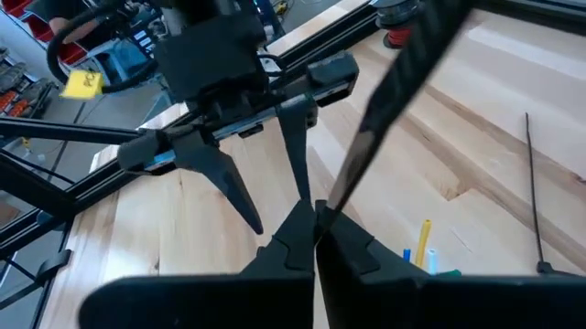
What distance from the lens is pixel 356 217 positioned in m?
0.29

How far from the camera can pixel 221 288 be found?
0.04m

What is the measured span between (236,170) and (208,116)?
0.146 feet

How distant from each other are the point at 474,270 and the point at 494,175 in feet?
0.29

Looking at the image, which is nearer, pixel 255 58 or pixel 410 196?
pixel 255 58

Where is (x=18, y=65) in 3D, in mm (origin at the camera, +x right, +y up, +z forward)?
(-4126, 1468, 4445)

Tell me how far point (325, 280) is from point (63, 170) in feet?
11.35

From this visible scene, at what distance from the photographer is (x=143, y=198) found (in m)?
0.47

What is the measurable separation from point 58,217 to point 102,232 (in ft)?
0.42

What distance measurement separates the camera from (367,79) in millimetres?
420

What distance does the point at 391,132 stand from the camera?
336 mm

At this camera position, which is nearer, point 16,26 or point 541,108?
point 541,108

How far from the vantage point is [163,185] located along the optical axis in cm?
46.8

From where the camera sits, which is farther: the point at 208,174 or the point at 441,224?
the point at 441,224

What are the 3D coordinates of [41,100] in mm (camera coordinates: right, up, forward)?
(-3803, 934, 4463)

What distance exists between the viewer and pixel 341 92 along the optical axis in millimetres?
231

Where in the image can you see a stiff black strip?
(394, 101)

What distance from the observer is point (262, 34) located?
16.8 cm
